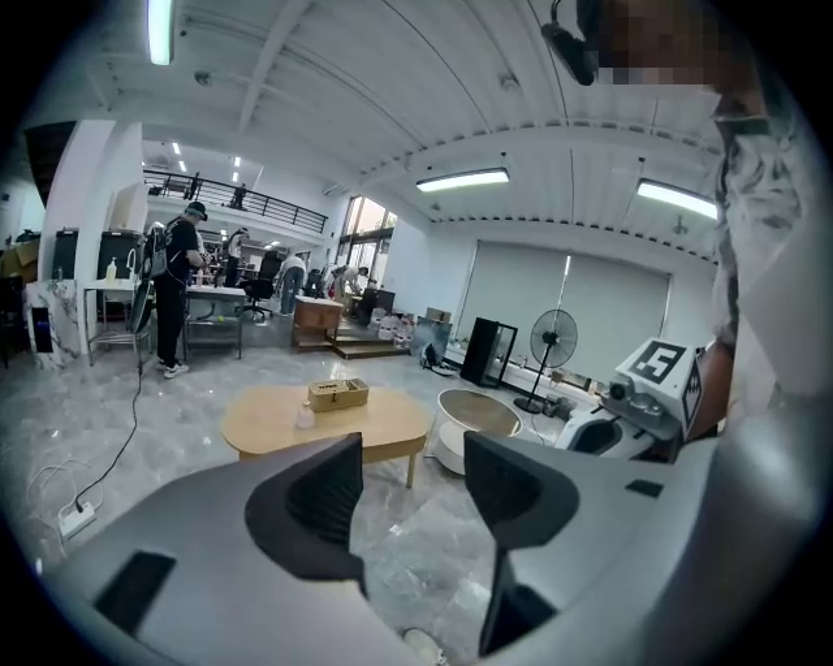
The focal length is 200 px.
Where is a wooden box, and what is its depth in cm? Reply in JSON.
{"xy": [337, 393], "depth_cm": 93.5}
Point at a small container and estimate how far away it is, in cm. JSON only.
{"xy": [305, 416], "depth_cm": 76.9}
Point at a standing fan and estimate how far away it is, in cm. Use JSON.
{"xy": [553, 340], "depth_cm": 250.5}
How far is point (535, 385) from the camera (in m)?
2.654
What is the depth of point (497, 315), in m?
3.738
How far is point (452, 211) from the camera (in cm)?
366.9
